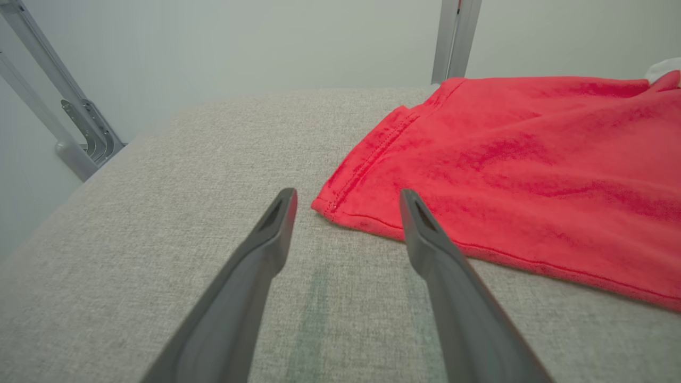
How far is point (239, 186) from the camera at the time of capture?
19.3 cm

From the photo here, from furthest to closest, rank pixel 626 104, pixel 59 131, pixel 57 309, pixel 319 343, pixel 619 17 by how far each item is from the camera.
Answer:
pixel 59 131 > pixel 619 17 > pixel 626 104 > pixel 57 309 > pixel 319 343

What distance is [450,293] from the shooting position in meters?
0.066

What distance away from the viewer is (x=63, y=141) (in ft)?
1.755

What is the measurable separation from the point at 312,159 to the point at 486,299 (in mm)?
163

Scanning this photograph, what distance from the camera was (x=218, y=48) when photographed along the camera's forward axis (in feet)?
1.978

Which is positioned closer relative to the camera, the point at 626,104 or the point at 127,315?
the point at 127,315

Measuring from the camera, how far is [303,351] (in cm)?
11.2

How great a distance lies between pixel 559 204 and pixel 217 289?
17.5 centimetres

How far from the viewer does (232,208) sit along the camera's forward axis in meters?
0.178

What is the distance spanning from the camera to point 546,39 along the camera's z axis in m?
0.510

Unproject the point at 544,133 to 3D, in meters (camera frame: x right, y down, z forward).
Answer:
(0.139, -0.034, 0.175)

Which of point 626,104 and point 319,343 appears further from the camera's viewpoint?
point 626,104

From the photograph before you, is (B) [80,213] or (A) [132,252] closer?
(A) [132,252]

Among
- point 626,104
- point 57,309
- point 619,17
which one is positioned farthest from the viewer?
point 619,17

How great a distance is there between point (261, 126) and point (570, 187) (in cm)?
24.6

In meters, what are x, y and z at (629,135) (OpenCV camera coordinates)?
(0.210, -0.035, 0.179)

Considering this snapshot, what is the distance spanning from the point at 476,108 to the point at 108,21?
2.683ft

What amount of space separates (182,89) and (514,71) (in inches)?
31.85

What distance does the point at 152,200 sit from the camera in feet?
0.644

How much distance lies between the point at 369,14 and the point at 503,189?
0.504 m

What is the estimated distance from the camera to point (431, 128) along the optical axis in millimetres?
201

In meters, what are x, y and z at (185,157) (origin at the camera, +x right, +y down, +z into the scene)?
(-0.140, -0.025, 0.235)
